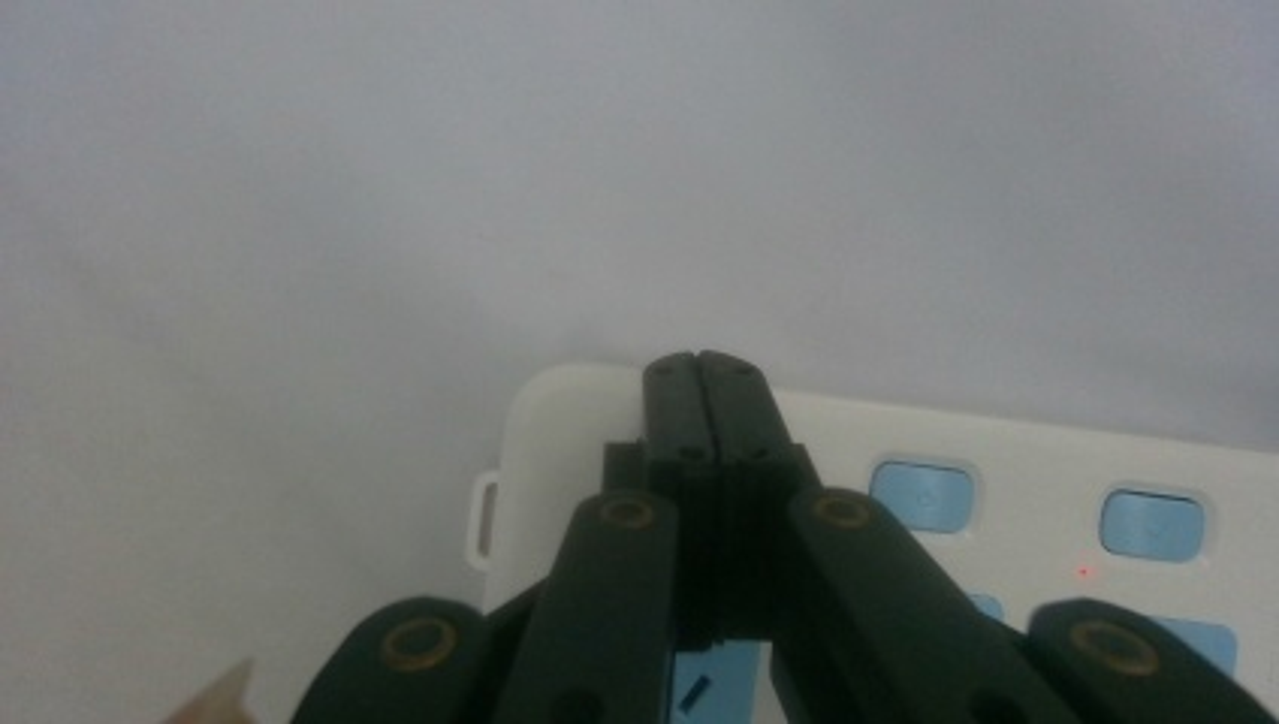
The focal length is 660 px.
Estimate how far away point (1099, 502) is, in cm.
11.6
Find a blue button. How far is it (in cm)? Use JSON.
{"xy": [924, 496], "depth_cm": 11.6}
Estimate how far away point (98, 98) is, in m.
0.144
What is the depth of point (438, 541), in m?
0.144
